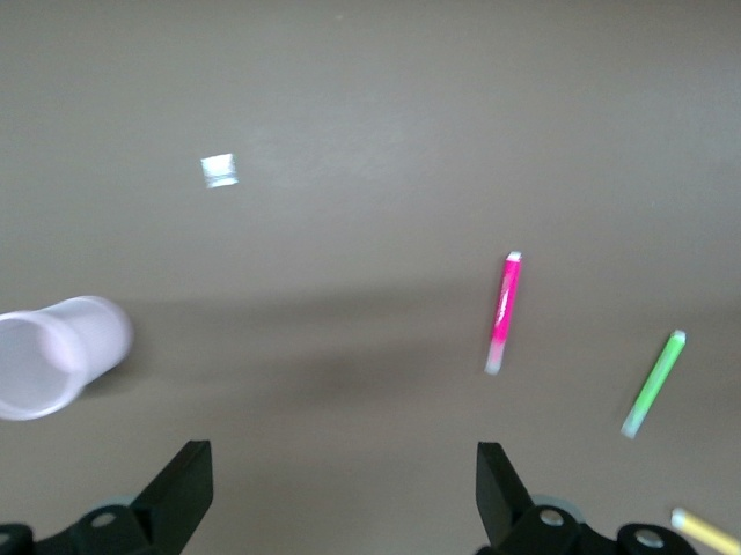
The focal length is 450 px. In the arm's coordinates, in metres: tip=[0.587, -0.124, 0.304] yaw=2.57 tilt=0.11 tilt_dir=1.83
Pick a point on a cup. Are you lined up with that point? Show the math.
Cup: pixel (50, 367)
Spot straight below the gripper: (339, 293)
Error right in the picture: about -0.286 m
Error up in the picture: about -0.059 m
Picture right, in the arm's axes = (cos(yaw), sin(yaw)) = (cos(2.57), sin(2.57)) = (-0.841, 0.541)
Picture up, in the arm's axes = (-sin(yaw), cos(yaw)) = (-0.541, -0.841)
Move = error right * picture right + error up * picture up = -0.286 * (-0.841, 0.541) + (-0.059) * (-0.541, -0.841) = (0.272, -0.105) m
Goal = tip + move = (0.587, -0.124) + (0.272, -0.105) = (0.859, -0.229) m
Length of the move = sqrt(0.272^2 + (-0.105)^2) = 0.292 m
Lined up (within 0.02 m)? 0.292 >= 0.02, so no
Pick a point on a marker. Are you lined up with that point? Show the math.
Marker: pixel (500, 330)
Spot straight below the gripper: (339, 293)
Error right in the picture: about 0.175 m
Error up in the picture: about -0.047 m
Picture right, in the arm's axes = (cos(yaw), sin(yaw)) = (cos(2.57), sin(2.57)) = (-0.841, 0.541)
Picture up, in the arm's axes = (-sin(yaw), cos(yaw)) = (-0.541, -0.841)
Move = error right * picture right + error up * picture up = 0.175 * (-0.841, 0.541) + (-0.047) * (-0.541, -0.841) = (-0.122, 0.134) m
Goal = tip + move = (0.587, -0.124) + (-0.122, 0.134) = (0.465, 0.010) m
Length of the move = sqrt((-0.122)^2 + 0.134^2) = 0.181 m
Lined up (within 0.02 m)? 0.181 >= 0.02, so no
